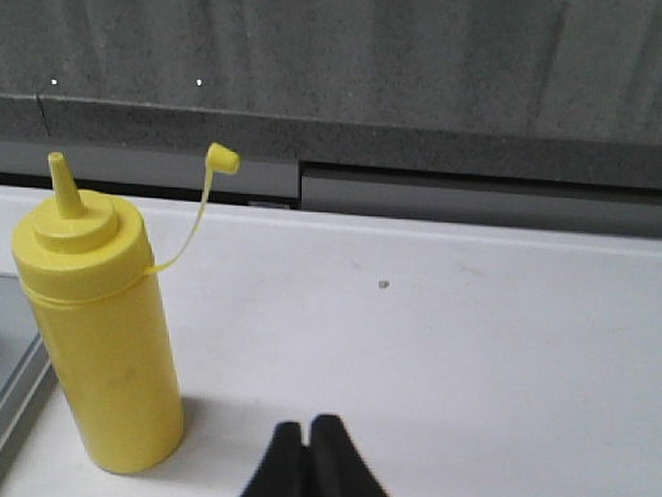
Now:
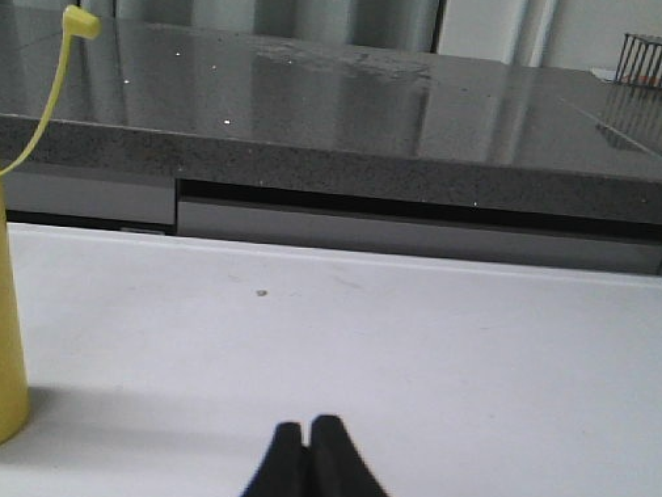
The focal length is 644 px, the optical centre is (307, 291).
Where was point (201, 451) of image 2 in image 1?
hidden
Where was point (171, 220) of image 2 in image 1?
[295, 194]
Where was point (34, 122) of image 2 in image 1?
[166, 111]
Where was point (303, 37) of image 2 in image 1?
out of view
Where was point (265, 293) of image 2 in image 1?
[387, 284]
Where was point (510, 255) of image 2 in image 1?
[652, 227]
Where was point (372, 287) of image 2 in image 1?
[497, 275]
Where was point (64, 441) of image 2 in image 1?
[215, 456]
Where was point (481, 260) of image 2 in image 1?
[618, 232]
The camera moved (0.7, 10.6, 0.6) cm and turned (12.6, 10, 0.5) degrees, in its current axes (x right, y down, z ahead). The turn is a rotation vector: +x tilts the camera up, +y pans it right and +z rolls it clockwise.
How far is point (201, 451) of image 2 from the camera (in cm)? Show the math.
Match in image 1: hidden, so can't triangulate
Estimated depth ≈ 35.0 cm
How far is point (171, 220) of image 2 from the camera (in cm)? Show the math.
Match in image 1: (295, 194)
Lens distortion: small
With the camera's turn undone = (295, 194) rotated by (-12.6, -10, -0.5) degrees = (181, 337)
Shift in y = 337 − 220 = 117 px
Pixels from centre = 337 − 291 = 46 px
Depth = (focal length × move down − pixels from centre × move ahead) / shift = (644 × 10.6 − 46 × 0.6) / 117 = (6826.4 − 27.6) / 117 = 6798.8 / 117 = 58.1 cm
